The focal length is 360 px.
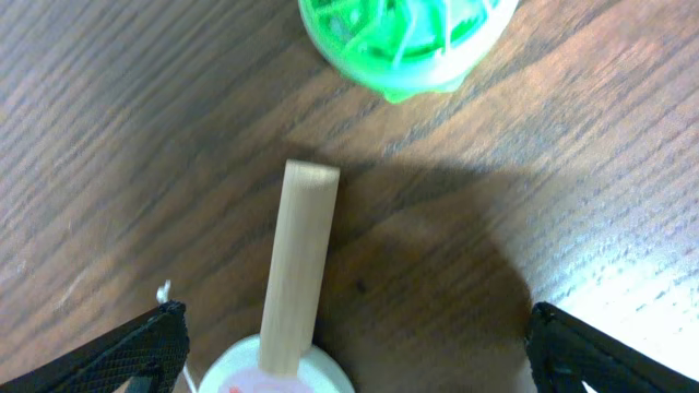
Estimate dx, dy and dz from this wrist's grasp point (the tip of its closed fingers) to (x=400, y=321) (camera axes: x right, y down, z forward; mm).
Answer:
(15, 3, 9)

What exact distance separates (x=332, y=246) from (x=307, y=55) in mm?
59

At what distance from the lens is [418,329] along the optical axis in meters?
0.103

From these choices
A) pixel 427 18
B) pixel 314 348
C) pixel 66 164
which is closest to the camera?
pixel 427 18

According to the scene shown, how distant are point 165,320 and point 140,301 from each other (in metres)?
0.044

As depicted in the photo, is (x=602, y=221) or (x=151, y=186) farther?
(x=151, y=186)

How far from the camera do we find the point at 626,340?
0.304 ft

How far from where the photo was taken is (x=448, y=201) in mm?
101

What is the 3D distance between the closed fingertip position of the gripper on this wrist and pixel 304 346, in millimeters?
17

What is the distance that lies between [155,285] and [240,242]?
0.036m

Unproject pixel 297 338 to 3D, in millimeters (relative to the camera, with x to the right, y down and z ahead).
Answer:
(-16, 40, 99)

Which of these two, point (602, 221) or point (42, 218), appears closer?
point (602, 221)

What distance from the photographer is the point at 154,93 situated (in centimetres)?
12.1

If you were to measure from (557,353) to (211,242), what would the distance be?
10.1cm

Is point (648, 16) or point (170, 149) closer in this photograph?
point (648, 16)

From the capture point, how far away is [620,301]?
0.304 feet

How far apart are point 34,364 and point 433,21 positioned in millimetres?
179

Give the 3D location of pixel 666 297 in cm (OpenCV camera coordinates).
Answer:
(8.1, 2.6, 9.1)

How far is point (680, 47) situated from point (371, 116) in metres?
0.081

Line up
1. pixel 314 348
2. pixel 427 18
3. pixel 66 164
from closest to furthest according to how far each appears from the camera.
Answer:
pixel 427 18
pixel 314 348
pixel 66 164

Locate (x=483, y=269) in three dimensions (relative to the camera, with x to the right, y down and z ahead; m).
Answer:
(0.037, 0.020, 0.100)

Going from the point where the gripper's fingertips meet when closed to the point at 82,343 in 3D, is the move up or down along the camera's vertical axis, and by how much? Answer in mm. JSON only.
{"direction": "down", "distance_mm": 19}

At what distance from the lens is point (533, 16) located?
97mm

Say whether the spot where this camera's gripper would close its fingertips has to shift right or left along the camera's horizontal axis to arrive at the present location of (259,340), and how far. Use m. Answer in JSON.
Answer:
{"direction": "left", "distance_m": 0.026}

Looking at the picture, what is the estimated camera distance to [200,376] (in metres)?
0.118

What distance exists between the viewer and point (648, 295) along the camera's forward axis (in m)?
0.091

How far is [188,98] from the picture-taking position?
0.118 meters
